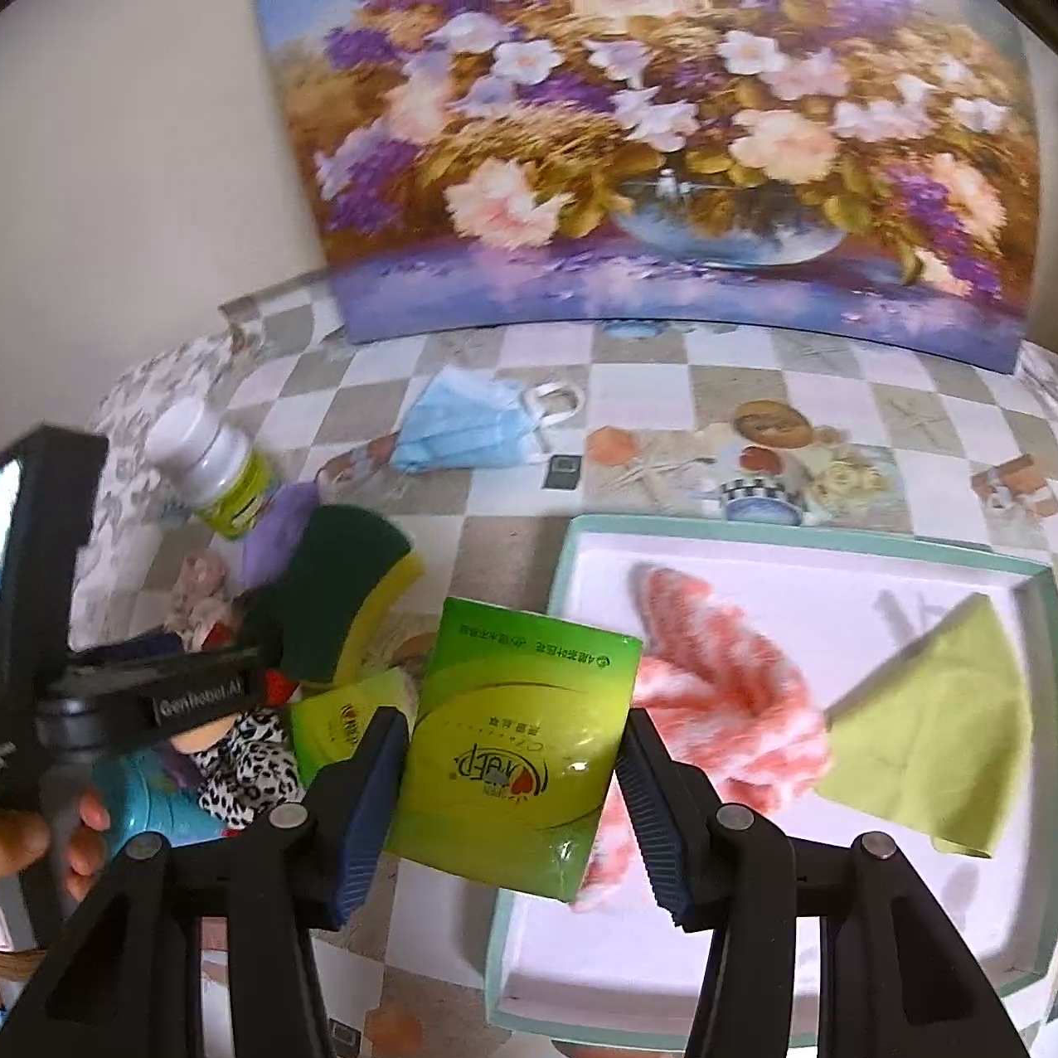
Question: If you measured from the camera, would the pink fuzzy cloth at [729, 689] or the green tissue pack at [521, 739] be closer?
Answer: the green tissue pack

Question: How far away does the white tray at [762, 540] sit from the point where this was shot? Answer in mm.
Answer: 221 millimeters

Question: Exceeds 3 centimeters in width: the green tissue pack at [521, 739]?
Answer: yes

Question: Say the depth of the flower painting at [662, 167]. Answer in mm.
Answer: 239 millimeters

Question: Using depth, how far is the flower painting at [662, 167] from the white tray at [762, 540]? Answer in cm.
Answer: 25.4 centimeters

